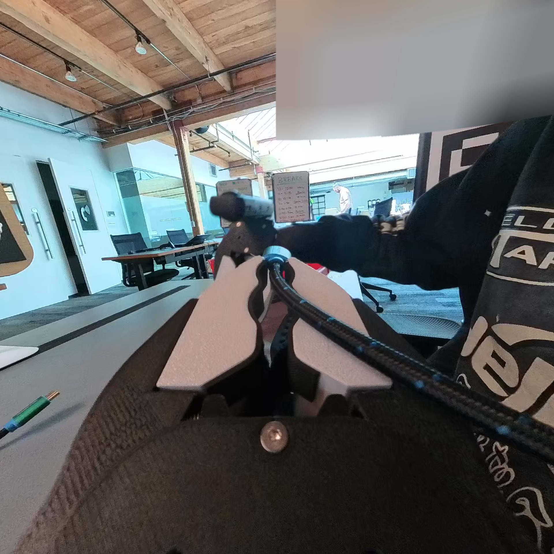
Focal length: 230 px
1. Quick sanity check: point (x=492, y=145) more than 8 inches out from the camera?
yes
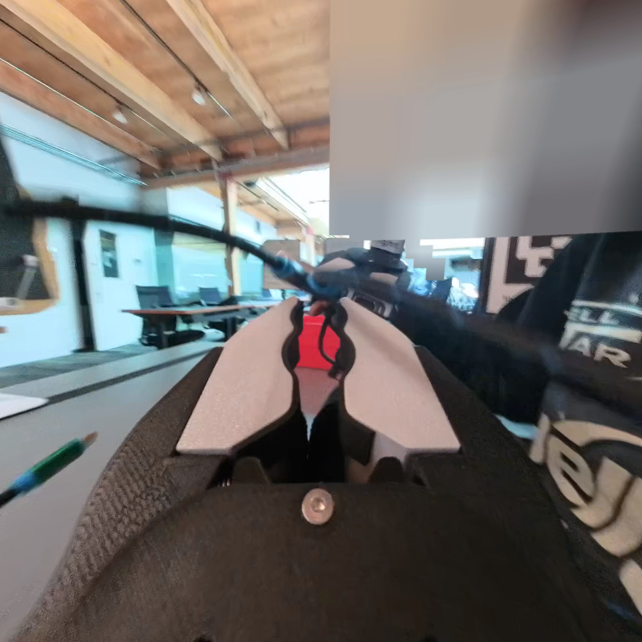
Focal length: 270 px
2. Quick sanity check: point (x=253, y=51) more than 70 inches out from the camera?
yes
